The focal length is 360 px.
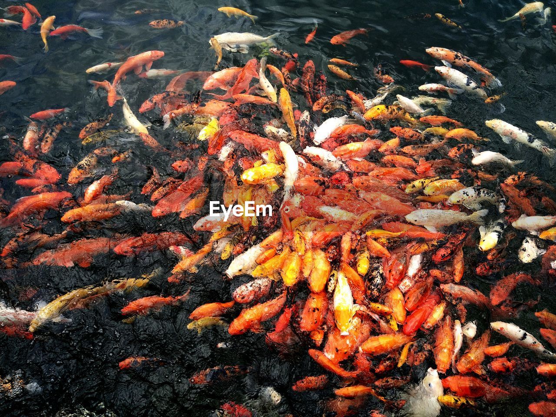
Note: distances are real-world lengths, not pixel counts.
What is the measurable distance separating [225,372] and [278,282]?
1149 mm

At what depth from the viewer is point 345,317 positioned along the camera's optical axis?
3.87 metres

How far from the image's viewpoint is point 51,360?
3980mm

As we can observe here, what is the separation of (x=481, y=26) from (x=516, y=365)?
757cm

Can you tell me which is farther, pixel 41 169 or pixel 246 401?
pixel 41 169

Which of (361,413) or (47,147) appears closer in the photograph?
(361,413)

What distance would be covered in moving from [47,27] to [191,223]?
6.00m

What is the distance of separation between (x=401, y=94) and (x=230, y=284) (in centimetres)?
490

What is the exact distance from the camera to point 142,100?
6555 mm

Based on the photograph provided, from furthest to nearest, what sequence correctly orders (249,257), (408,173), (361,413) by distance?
(408,173) > (249,257) > (361,413)

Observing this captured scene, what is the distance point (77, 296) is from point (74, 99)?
4095 mm

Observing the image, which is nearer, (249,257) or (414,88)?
(249,257)

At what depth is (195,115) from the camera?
595 cm

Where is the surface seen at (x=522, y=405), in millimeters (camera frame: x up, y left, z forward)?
(-2034, -2528, 3695)

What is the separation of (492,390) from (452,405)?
1.55 feet

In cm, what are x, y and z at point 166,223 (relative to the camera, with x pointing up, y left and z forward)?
(-20, 156, 499)

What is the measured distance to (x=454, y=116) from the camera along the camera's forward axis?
6395mm

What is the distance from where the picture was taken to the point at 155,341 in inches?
163

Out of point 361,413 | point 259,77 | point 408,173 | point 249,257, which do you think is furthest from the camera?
point 259,77

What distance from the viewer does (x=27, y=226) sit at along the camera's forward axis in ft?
16.2

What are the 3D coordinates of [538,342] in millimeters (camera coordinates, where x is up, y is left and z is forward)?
(-1487, -2881, 3951)

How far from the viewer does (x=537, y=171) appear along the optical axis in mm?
5676

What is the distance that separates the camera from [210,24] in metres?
7.94
